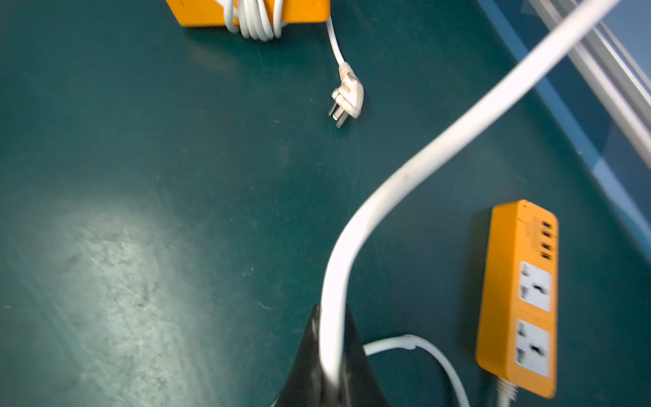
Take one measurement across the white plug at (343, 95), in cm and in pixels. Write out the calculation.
True span ≈ 3.3 cm
Opposite edges: (332, 92), (362, 100)
Span in the image = √((362 − 332)² + (100 − 92)²) = 31 px
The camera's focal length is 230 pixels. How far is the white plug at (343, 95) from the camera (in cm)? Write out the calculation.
Depth = focal length × true span / span in the image = 230 × 3.3 / 31 = 24.5 cm
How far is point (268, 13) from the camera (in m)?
0.227
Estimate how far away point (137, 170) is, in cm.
20.2
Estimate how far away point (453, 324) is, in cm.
22.4
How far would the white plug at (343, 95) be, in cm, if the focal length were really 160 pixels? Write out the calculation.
Depth = focal length × true span / span in the image = 160 × 3.3 / 31 = 17.0 cm
